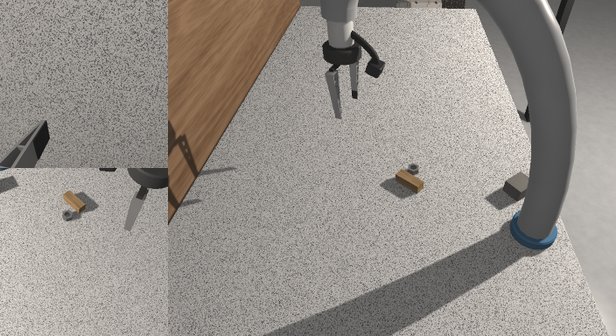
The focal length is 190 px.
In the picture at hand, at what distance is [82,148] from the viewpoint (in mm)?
291

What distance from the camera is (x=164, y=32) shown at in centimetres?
21.7

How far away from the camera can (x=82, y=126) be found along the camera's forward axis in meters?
0.277

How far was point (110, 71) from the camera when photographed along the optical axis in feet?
0.800

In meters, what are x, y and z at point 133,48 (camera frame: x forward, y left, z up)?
(0.230, -0.060, 0.045)

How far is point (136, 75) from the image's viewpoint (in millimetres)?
240

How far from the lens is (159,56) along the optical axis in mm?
228

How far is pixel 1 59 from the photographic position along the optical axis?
260 mm

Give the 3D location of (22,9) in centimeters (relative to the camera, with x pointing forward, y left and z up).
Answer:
(23.3, 8.4, 9.6)

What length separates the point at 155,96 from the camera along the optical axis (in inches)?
9.69

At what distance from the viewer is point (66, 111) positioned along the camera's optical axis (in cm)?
27.2
